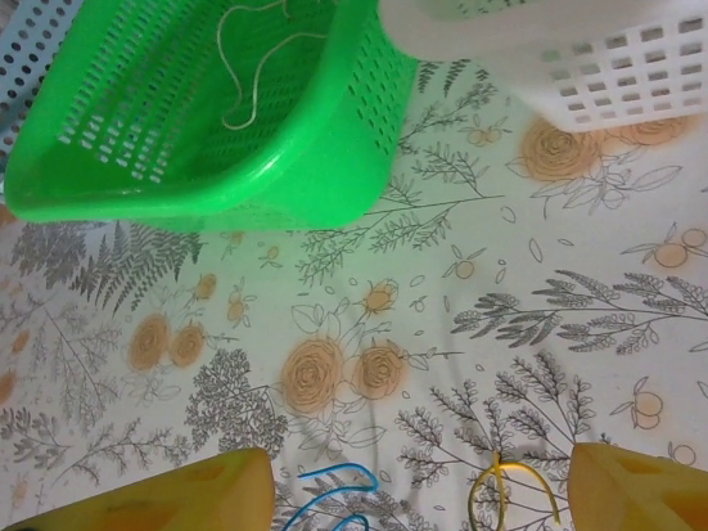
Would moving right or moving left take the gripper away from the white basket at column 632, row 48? left
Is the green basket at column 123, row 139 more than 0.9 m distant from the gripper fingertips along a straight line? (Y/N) N.
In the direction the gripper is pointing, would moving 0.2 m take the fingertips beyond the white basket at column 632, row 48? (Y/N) Y.
